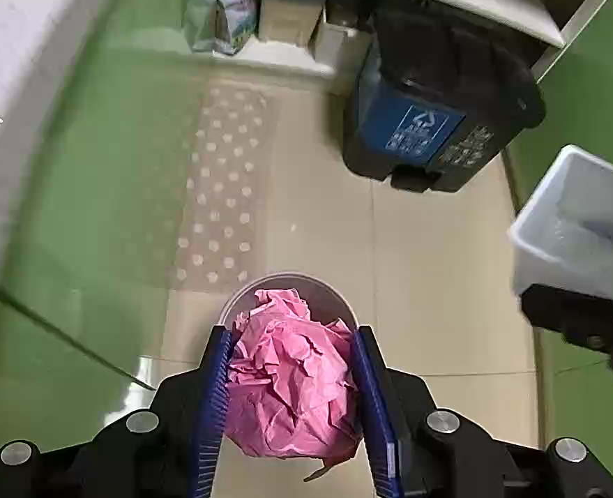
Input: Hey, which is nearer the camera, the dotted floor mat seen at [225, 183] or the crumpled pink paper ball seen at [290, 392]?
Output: The crumpled pink paper ball is nearer.
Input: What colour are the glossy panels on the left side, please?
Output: Green
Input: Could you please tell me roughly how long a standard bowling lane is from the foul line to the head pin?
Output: It is 60 feet long, or about 18.3 metres.
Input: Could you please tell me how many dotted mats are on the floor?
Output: One
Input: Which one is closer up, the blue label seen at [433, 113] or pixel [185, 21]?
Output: Pixel [185, 21], it seems.
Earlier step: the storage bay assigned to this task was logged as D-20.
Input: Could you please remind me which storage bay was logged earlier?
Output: D-20
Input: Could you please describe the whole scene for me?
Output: A gripper is holding a crumpled piece of pink paper over a round container on a beige tiled floor. Around it are glossy green surfaces, a dotted mat, and a dark bin with a blue front panel. A white container is partly visible on the right, and a few items sit on a low ledge at the top.
